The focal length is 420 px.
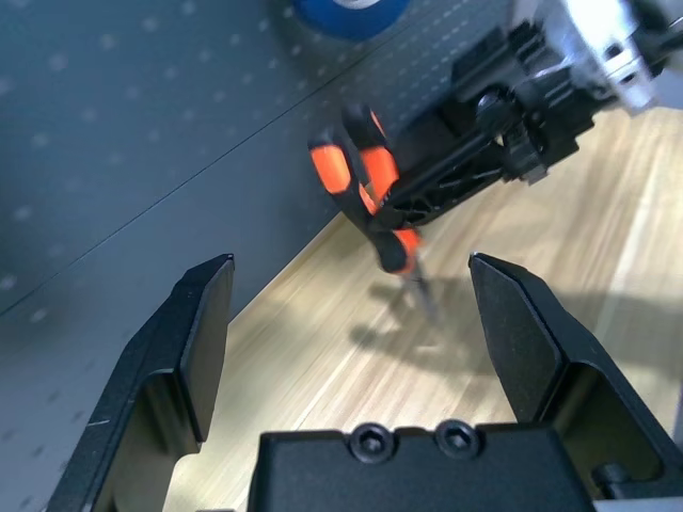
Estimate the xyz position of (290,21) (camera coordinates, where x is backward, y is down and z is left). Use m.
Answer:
(-0.298, -0.168, 0.036)

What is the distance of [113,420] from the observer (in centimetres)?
6.9

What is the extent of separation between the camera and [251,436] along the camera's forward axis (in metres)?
0.29

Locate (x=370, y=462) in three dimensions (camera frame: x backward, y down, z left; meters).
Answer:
(-0.057, 0.028, -0.004)

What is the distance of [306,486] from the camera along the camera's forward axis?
0.06 meters

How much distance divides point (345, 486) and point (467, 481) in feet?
0.05

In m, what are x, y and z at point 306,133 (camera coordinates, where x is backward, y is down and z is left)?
(-0.352, -0.104, 0.029)

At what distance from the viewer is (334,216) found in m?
0.43

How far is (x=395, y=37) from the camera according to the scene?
0.41 meters

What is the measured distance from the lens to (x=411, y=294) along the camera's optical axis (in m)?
0.37

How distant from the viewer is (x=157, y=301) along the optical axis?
11.07 inches

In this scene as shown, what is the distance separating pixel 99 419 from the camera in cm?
6.9

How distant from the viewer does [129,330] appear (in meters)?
0.27
